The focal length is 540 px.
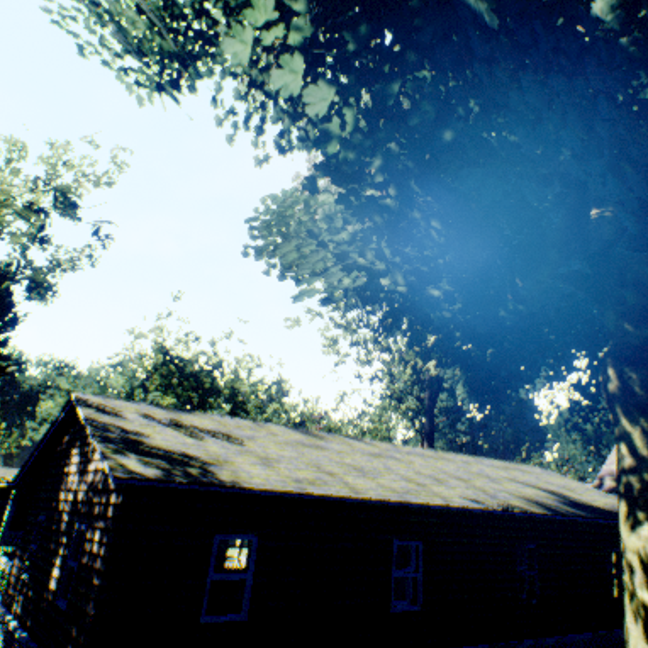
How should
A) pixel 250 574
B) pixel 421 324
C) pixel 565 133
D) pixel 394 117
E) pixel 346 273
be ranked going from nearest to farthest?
1. pixel 565 133
2. pixel 394 117
3. pixel 346 273
4. pixel 250 574
5. pixel 421 324

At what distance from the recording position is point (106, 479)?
13.3 meters

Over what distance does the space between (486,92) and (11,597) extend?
19435mm

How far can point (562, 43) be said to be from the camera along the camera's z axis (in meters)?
4.98

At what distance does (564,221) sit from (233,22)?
344 inches

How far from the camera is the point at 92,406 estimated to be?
15464 millimetres

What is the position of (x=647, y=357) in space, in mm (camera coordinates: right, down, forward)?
(7476, 753, 12068)

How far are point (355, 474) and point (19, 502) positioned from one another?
58.2m

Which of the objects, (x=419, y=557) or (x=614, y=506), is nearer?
(x=419, y=557)

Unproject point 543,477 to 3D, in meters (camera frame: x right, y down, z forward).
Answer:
(9.59, 6.53, 23.85)

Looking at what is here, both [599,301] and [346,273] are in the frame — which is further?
[599,301]

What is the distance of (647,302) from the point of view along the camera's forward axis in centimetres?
1258

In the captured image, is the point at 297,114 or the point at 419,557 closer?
the point at 297,114

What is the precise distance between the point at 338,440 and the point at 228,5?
14.2 m

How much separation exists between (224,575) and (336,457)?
5.14 meters

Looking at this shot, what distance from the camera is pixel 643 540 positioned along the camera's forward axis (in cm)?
1127

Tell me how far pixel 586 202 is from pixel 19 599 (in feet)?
58.9

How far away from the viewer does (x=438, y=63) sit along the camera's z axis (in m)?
5.89

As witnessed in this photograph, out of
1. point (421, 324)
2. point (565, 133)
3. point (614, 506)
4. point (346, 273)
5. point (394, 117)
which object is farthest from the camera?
point (614, 506)

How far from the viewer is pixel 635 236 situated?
1518 cm

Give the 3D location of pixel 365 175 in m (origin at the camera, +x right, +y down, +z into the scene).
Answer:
(0.76, -2.69, 9.46)

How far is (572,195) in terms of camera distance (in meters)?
8.30

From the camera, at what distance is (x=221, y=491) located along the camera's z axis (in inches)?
463
